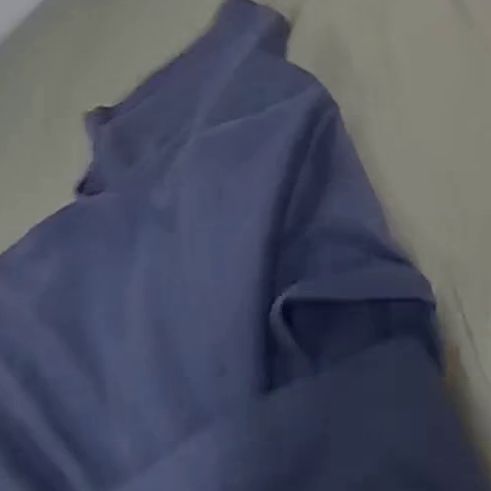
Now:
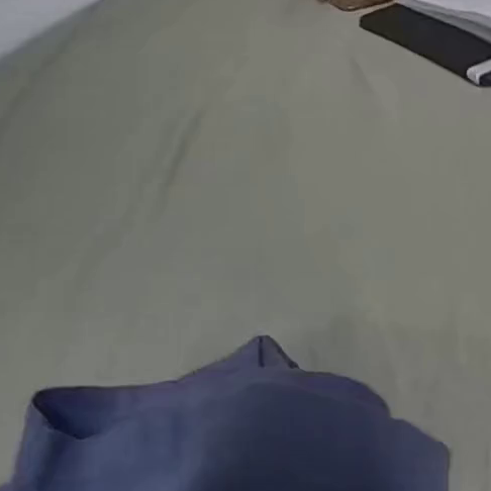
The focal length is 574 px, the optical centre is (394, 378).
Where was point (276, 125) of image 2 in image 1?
[382, 70]
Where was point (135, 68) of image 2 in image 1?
[207, 4]
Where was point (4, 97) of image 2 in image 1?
[67, 45]
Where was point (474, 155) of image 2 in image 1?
out of view
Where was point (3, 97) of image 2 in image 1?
[65, 45]
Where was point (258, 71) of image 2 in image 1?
[347, 4]
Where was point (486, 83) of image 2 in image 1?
out of view
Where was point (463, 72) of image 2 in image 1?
out of view
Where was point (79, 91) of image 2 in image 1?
[150, 34]
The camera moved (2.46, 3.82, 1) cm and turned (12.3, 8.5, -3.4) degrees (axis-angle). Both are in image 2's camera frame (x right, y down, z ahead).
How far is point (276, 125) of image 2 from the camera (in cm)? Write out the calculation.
In image 1: (382, 70)
Lens distortion: too large to triangulate
Estimated depth ≈ 30.5 cm
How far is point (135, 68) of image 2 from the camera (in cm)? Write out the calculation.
In image 1: (207, 4)
Lens distortion: too large to triangulate
Estimated depth ≈ 43.7 cm
